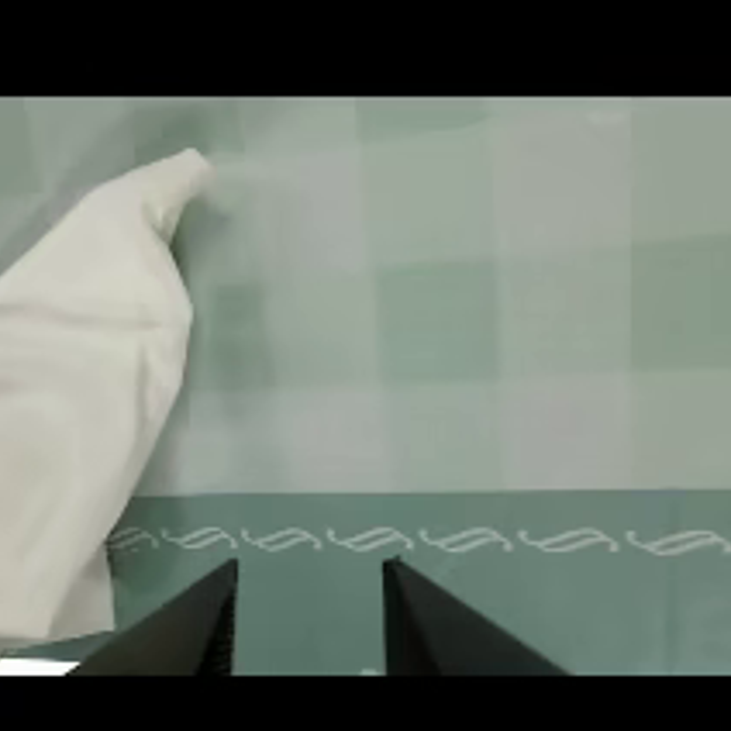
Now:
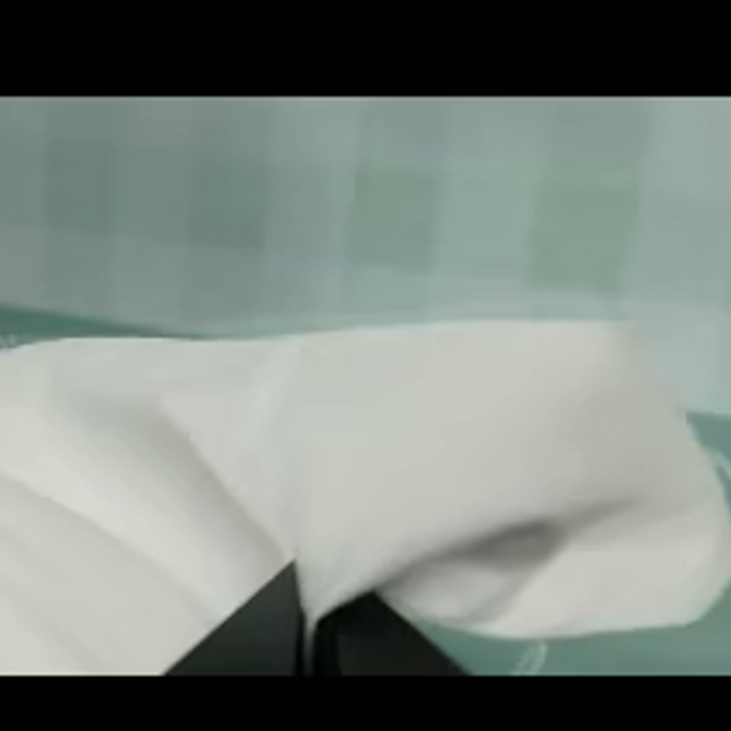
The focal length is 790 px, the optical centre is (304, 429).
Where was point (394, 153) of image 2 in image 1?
out of view
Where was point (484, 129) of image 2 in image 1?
out of view
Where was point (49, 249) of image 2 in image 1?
out of view
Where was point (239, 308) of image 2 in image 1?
out of view
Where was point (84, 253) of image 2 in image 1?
out of view
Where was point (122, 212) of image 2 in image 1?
out of view
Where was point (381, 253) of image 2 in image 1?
out of view
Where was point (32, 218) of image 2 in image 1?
out of view
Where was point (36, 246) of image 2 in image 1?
out of view
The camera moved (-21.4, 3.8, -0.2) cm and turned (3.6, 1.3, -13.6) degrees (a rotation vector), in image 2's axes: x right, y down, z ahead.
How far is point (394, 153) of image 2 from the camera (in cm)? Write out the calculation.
In image 1: out of view, so can't triangulate
Depth by eye ~ 34.2 cm
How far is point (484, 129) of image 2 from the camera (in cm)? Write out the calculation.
In image 1: out of view, so can't triangulate
Depth by eye ~ 32.8 cm
